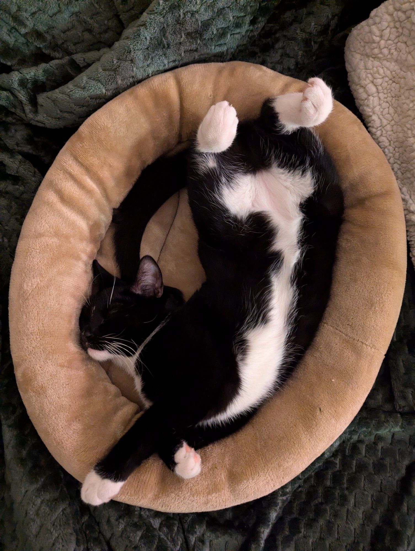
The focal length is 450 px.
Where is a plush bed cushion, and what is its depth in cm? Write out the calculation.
Pixel: (82, 230)
Opposite edges: (195, 508), (198, 65)
Apparent size = √((198 − 195)² + (508 − 65)²) = 443 px
Real size ≈ 46.0 cm
Depth = focal length × real size / apparent size = 450 × 46.0 / 443 = 46.7 cm
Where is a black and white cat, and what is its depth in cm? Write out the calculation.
Pixel: (238, 293)
Opposite edges: (102, 501), (321, 81)
Apparent size = √((321 − 102)² + (501 − 81)²) = 474 px
Real size ≈ 50.1 cm
Depth = focal length × real size / apparent size = 450 × 50.1 / 474 = 47.6 cm
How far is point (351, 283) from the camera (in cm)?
47.0
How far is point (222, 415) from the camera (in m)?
0.448
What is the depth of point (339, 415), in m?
0.436
